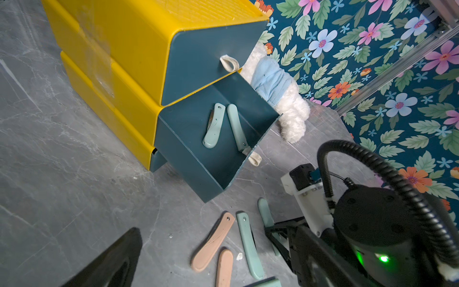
you're the gripper. is the teal knife @ 254,262 less than 5.8 inches from your fingertips? Answer: No.
how much do we shift the wrist sideways to center the fingers on the drawer @ 232,90
Measure in inches. Answer: Right by 0.8 inches.
Compute the distance along the gripper's forward axis from the finger tips to the drawer @ 232,90. Measure in inches. Answer: About 10.1 inches.
